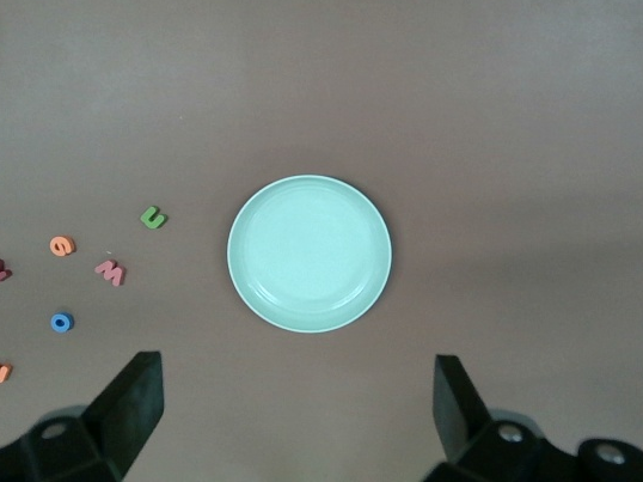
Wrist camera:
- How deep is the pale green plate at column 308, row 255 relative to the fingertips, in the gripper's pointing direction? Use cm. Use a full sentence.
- In the gripper's forward direction, the gap from the tips to the pale green plate at column 308, row 255 measures 41.2 centimetres.
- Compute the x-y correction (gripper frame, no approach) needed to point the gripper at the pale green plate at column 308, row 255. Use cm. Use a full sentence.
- To center the pale green plate at column 308, row 255 on the tool axis, the gripper moves 1.5 centimetres to the left and 6.1 centimetres down.
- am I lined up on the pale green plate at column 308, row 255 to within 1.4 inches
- no
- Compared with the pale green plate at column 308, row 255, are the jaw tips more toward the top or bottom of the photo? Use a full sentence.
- The jaw tips are nearer the bottom of the photo than the pale green plate at column 308, row 255.
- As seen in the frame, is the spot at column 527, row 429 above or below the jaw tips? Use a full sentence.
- In the frame, the spot at column 527, row 429 is below the jaw tips.
